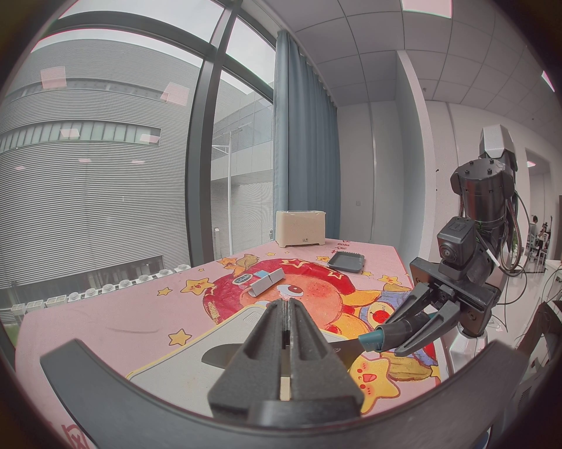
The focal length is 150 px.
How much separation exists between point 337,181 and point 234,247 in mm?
2011

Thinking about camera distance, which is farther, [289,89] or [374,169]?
[374,169]

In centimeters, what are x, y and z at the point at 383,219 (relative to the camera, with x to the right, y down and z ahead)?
(167.3, -5.3, 223.6)

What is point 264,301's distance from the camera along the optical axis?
11.44 inches

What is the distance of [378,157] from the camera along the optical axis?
2.148 metres

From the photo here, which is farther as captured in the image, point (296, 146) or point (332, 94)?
point (332, 94)

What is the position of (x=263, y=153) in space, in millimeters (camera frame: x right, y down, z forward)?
(-148, -585, 1209)

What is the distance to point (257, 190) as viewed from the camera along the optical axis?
119.3 cm

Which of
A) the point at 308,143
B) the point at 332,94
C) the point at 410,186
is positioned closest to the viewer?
the point at 308,143

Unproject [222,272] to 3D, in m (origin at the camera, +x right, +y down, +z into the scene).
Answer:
(-0.173, 0.144, 0.420)

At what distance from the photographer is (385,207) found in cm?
219.3

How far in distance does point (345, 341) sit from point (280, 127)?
1.276 meters

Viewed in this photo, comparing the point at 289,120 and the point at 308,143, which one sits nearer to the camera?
the point at 289,120

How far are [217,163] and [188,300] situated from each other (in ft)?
2.717

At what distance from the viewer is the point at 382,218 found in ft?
7.357

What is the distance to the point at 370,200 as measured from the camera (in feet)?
7.589

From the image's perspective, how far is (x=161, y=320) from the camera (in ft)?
0.643

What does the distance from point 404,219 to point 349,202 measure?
3.071 feet

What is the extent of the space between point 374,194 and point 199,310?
2707 millimetres

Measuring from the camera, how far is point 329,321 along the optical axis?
231 mm

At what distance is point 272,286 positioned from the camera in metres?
0.355

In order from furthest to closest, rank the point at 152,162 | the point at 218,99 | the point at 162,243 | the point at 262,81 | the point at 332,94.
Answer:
the point at 332,94 → the point at 262,81 → the point at 218,99 → the point at 162,243 → the point at 152,162
